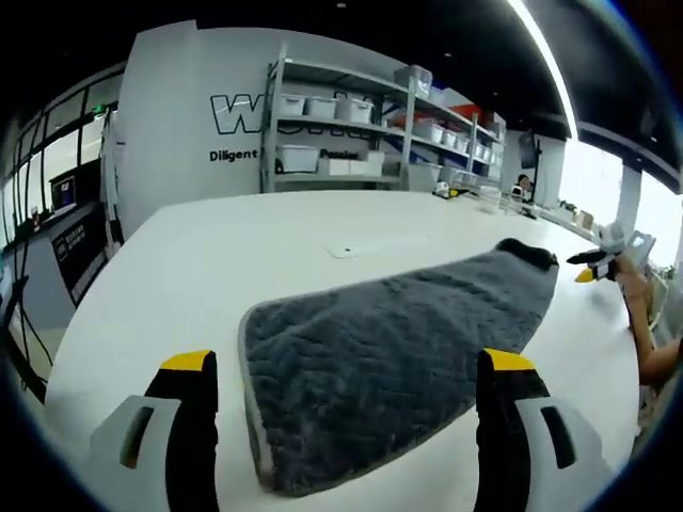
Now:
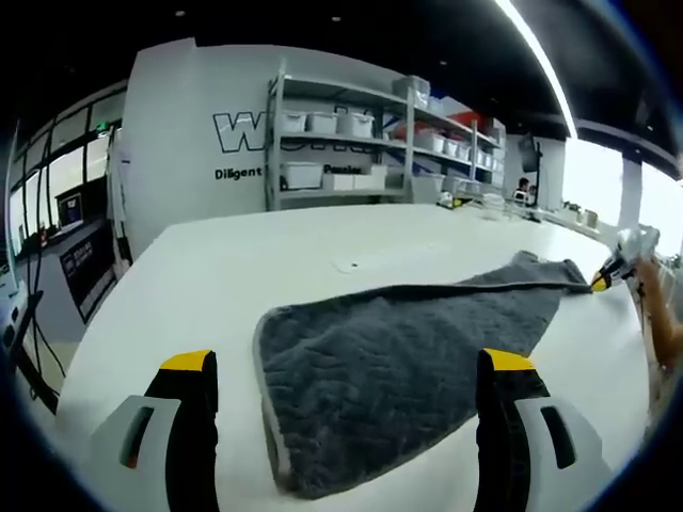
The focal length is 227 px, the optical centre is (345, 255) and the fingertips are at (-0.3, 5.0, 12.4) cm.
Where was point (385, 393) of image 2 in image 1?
[375, 386]
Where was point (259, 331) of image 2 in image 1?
[246, 317]
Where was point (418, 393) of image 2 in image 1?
[409, 387]
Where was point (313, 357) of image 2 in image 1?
[299, 345]
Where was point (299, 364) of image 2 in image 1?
[284, 352]
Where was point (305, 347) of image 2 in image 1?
[292, 334]
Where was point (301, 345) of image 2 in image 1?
[287, 331]
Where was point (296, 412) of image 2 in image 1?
[279, 406]
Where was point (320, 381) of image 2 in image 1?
[307, 371]
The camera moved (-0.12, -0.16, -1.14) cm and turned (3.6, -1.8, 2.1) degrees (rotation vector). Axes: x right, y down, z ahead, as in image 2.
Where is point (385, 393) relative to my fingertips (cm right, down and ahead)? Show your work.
In image 1: (375, 386)
Lens distortion: too large to triangulate
Depth ~ 15.7 cm
Right of the camera ~ 3.2 cm
Down from the camera ~ 11.1 cm
From the fingertips = (right, down, depth) - fingertips = (3.2, 11.1, 15.7) - (-0.3, 5.0, 12.4) = (3.5, 6.1, 3.3) cm
Would closing now pinch that exact spot? no
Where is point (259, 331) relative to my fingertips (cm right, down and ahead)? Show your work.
In image 1: (246, 317)
Lens distortion: small
With the camera's turn undone = (246, 317) rotated by (-3.6, 1.8, -2.1) degrees = (255, 335)
Parallax in x = 255 - 259 = -4 px, too small to triangulate
Depth ~ 21.6 cm
Right of the camera ~ -9.0 cm
Down from the camera ~ 7.9 cm
From the fingertips = (right, down, depth) - fingertips = (-9.0, 7.9, 21.6) - (-0.3, 5.0, 12.4) = (-8.7, 2.9, 9.2) cm
Would closing now pinch that exact spot? no
